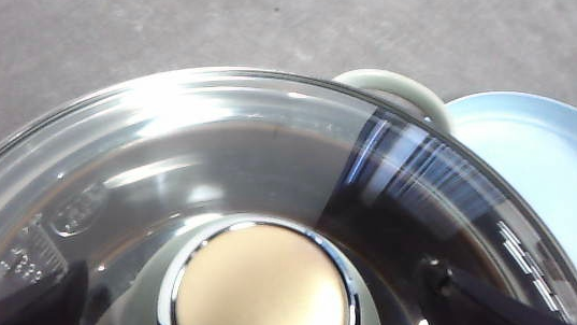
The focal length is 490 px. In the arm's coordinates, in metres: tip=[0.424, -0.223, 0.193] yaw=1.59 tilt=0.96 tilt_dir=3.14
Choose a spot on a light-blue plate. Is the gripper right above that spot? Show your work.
Light-blue plate: pixel (533, 137)
Spot straight below the gripper: (253, 273)
Offset right in the image ~ 0.222 m
Offset up in the image ~ 0.185 m
Image right, in the arm's axes = (cos(yaw), sin(yaw)) = (cos(1.59), sin(1.59)) = (-0.019, 1.000)
Image up, in the arm's axes = (-sin(yaw), cos(yaw)) = (-1.000, -0.019)
Move = offset right * image right + offset up * image up = 0.222 * (-0.019, 1.000) + 0.185 * (-1.000, -0.019) = (-0.189, 0.218) m
Target = tip + move = (0.424, -0.223) + (-0.189, 0.218) = (0.235, -0.005) m
Distance to move = sqrt((-0.189)**2 + 0.218**2) = 0.289 m
Lined up (within 0.02 m)? 0.289 >= 0.02, so no
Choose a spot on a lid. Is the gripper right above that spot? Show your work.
Lid: pixel (146, 158)
Spot straight below the gripper: (253, 273)
Offset right in the image ~ -0.043 m
Offset up in the image ~ 0.067 m
Image right, in the arm's axes = (cos(yaw), sin(yaw)) = (cos(1.59), sin(1.59)) = (-0.019, 1.000)
Image up, in the arm's axes = (-sin(yaw), cos(yaw)) = (-1.000, -0.019)
Move = offset right * image right + offset up * image up = -0.043 * (-0.019, 1.000) + 0.067 * (-1.000, -0.019) = (-0.066, -0.044) m
Target = tip + move = (0.424, -0.223) + (-0.066, -0.044) = (0.358, -0.267) m
Distance to move = sqrt((-0.066)**2 + (-0.044)**2) = 0.079 m
Lined up (within 0.02 m)? 0.079 >= 0.02, so no
